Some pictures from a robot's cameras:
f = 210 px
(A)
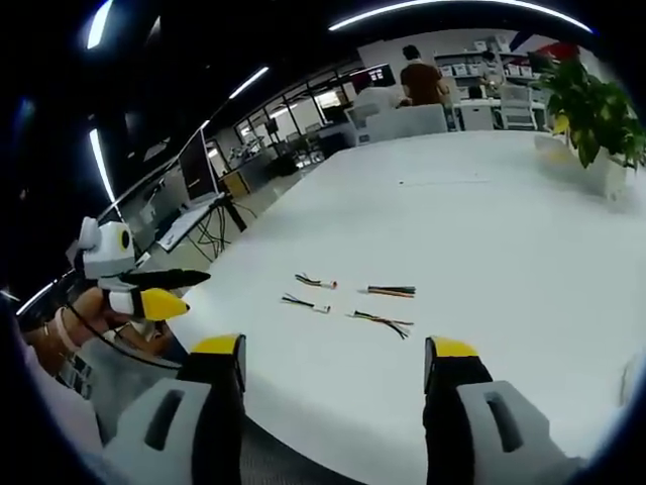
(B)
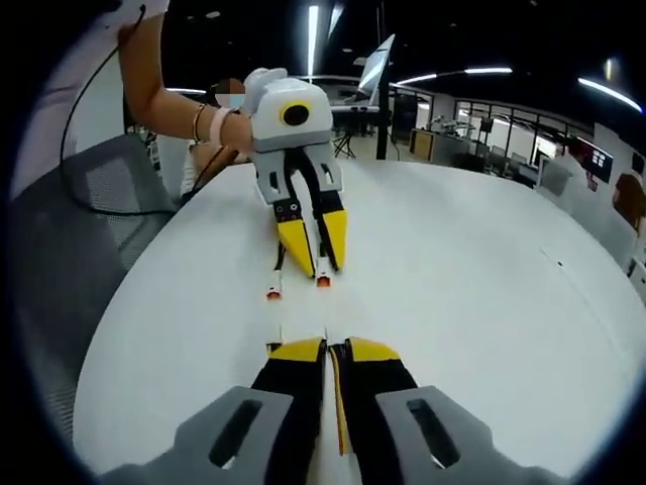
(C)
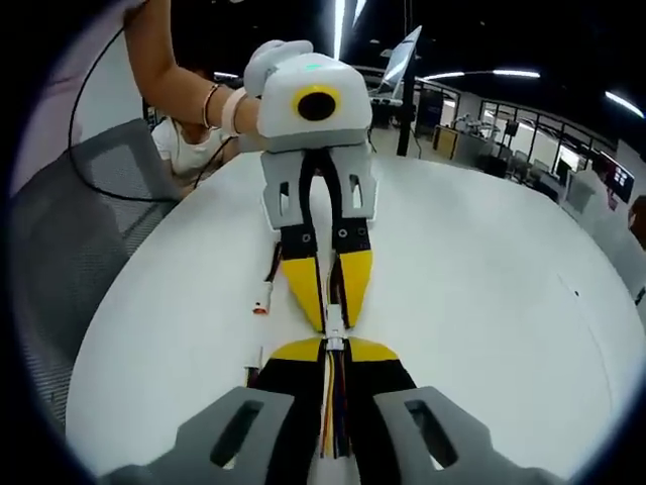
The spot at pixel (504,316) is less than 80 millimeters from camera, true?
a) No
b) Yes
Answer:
a) No
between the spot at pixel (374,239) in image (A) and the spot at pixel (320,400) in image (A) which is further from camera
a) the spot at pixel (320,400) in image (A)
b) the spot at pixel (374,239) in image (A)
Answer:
b) the spot at pixel (374,239) in image (A)
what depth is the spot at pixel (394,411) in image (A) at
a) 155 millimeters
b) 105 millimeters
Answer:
a) 155 millimeters
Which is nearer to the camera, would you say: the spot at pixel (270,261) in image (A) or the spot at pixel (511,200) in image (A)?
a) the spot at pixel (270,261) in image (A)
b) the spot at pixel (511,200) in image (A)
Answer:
b) the spot at pixel (511,200) in image (A)
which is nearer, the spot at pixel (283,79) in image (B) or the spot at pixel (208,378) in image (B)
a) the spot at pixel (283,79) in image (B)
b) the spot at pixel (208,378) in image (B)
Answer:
b) the spot at pixel (208,378) in image (B)
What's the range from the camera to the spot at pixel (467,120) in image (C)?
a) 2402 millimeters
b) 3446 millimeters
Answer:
b) 3446 millimeters
